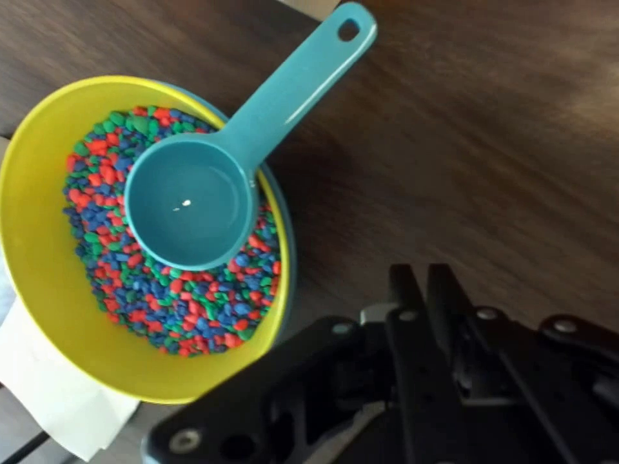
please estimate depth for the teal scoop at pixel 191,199 Looks like 9.3 in.
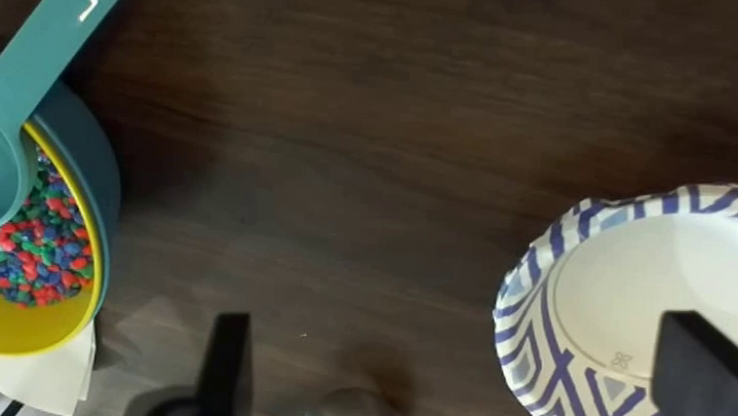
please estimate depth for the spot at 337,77 Looks like 13.6 in.
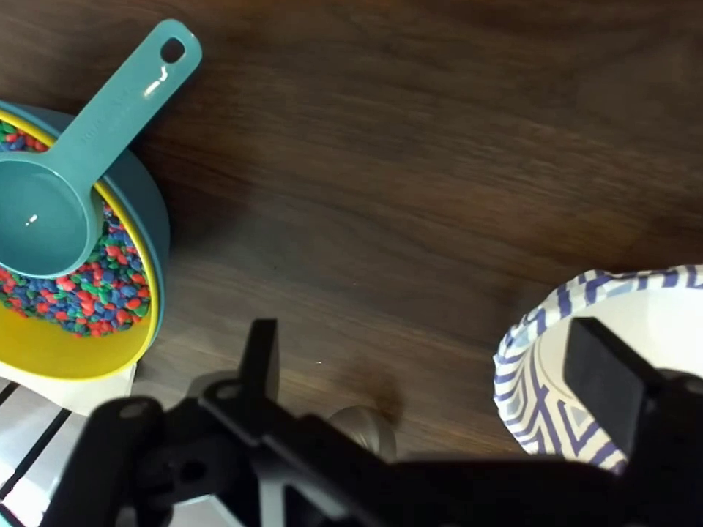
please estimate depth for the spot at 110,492 Looks like 3.2 in.
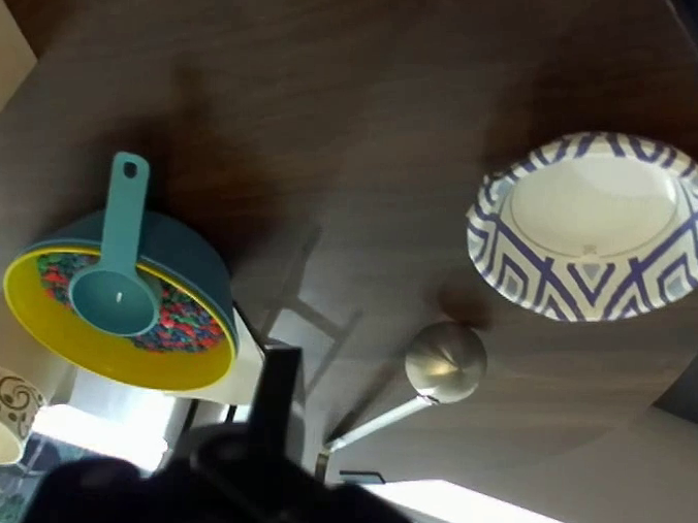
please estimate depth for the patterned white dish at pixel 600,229 Looks like 18.9 in.
